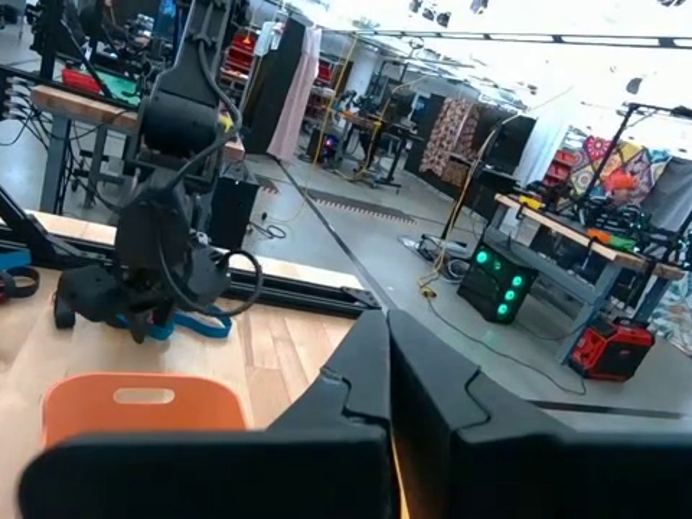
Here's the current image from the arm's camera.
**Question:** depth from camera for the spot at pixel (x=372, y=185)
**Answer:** 5.86 m

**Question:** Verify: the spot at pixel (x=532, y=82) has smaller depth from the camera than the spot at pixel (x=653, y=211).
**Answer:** no

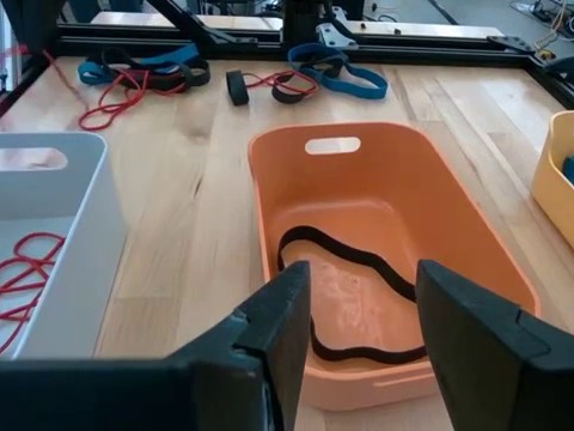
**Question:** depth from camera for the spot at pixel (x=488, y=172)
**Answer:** 0.40 m

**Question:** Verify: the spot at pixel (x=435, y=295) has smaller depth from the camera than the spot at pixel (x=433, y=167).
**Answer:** yes

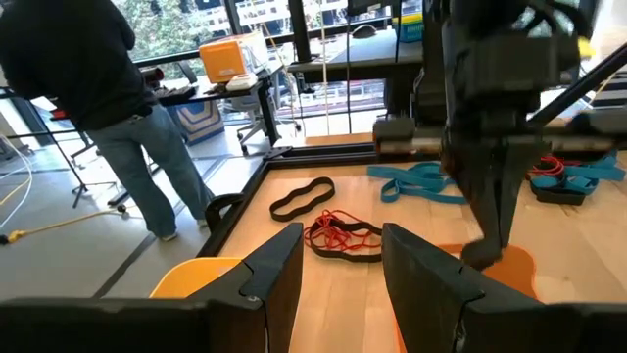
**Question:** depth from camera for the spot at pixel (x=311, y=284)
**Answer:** 0.42 m

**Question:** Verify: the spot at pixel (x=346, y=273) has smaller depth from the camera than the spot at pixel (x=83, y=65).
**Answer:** yes

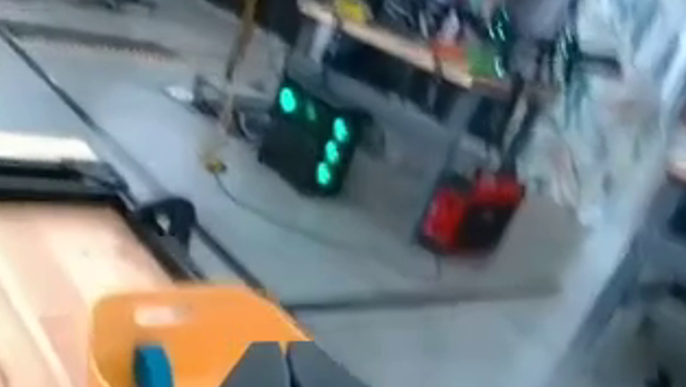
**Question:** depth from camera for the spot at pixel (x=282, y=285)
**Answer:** 2.65 m

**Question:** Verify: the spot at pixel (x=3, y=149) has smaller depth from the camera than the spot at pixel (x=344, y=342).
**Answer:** yes

